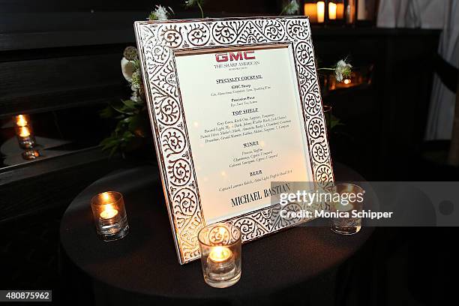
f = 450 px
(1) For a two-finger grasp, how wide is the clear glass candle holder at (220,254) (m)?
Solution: 0.050m
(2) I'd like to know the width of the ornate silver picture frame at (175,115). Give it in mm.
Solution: 318mm
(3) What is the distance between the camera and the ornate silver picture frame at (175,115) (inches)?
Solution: 23.2in
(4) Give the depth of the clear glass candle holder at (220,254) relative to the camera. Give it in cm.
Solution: 56.3cm
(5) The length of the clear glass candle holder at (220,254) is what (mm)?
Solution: 81mm
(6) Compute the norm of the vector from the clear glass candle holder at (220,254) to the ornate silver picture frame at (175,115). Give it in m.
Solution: 0.188m
